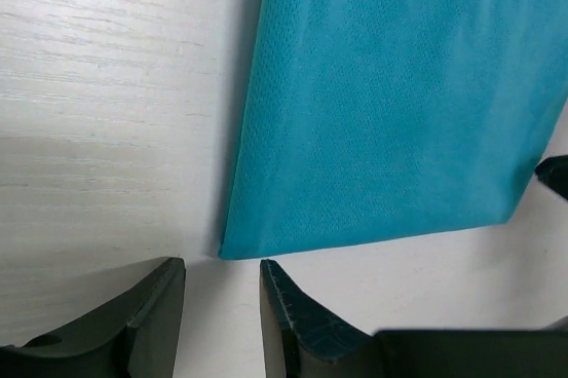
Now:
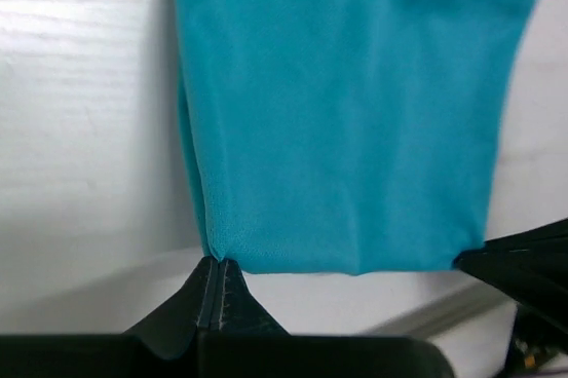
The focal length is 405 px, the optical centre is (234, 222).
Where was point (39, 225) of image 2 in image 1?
hidden
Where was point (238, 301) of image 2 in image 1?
on the gripper
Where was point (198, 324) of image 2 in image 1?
on the gripper
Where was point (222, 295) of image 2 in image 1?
on the gripper
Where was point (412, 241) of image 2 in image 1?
hidden
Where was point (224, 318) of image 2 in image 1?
on the gripper
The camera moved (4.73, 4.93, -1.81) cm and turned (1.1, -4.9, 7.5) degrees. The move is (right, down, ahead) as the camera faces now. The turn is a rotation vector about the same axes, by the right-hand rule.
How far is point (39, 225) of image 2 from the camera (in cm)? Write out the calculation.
In image 1: hidden, so can't triangulate
Depth by eye ~ 16.2 cm
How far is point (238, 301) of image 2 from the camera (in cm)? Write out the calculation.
In image 1: it moves with the camera, so can't triangulate
Depth by eye ~ 10.0 cm
